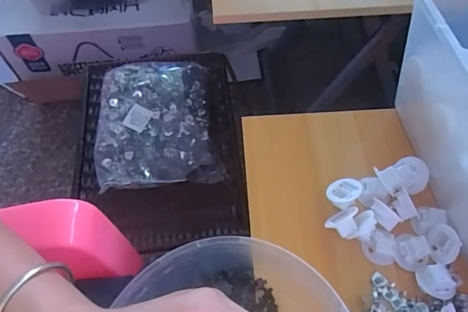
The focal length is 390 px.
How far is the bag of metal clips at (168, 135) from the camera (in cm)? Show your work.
Opposite edges: (93, 152), (220, 152)
Physical size ~ 19.3 cm
Size in pixels = 220 - 93 = 127 px
Distance from the camera = focal length * physical size / size in pixels = 390 * 19.3 / 127 = 59.3 cm
